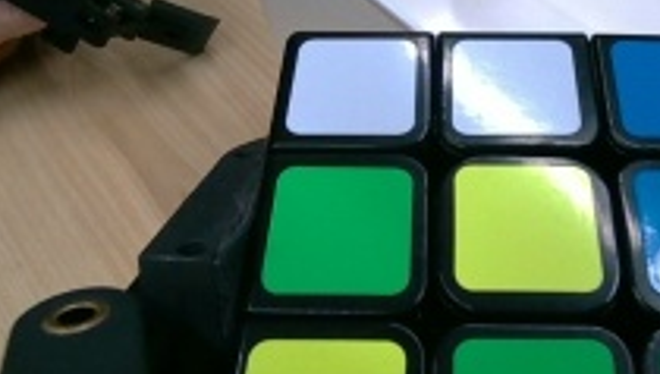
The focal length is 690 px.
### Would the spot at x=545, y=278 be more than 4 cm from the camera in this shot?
Yep

